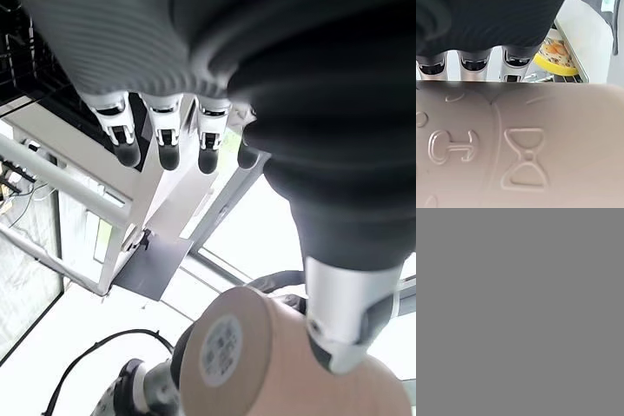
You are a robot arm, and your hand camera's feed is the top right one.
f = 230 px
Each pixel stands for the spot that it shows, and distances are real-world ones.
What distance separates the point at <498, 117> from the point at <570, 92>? approx. 3 centimetres
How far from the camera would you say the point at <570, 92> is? approx. 10 centimetres
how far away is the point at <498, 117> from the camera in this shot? approx. 9 centimetres
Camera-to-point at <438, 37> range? approx. 8 centimetres
